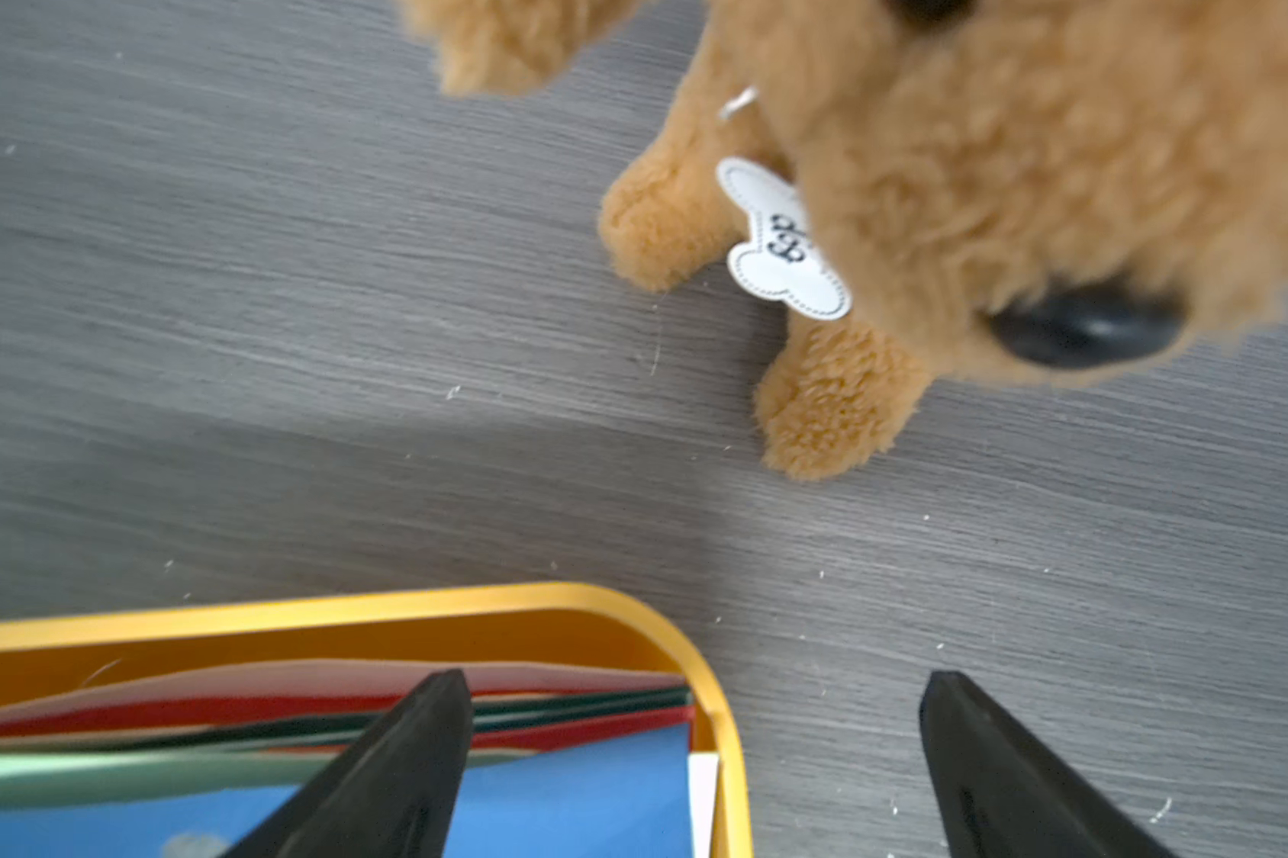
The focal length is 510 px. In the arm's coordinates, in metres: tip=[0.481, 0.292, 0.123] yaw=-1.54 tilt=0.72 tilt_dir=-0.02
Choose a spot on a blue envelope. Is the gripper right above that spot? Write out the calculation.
Blue envelope: at (587, 802)
Where the gripper would land: (701, 618)
Offset right in the image ≈ -0.027 m
Offset up in the image ≈ -0.029 m
Image right, in the arm's axes = (cos(yaw), sin(yaw)) = (cos(-1.54), sin(-1.54)) = (0.031, -1.000)
Image up, in the arm's axes = (-sin(yaw), cos(yaw)) = (1.000, 0.031)
Move = offset right × image right + offset up × image up = -0.027 × (0.031, -1.000) + (-0.029) × (1.000, 0.031) = (-0.030, 0.026) m
Target = tip + move = (0.481, 0.292) + (-0.030, 0.026) = (0.451, 0.318) m
Length of the move = √((-0.030)² + 0.026²) = 0.040 m
Lined up (within 0.02 m)? 0.040 ≥ 0.02, so no
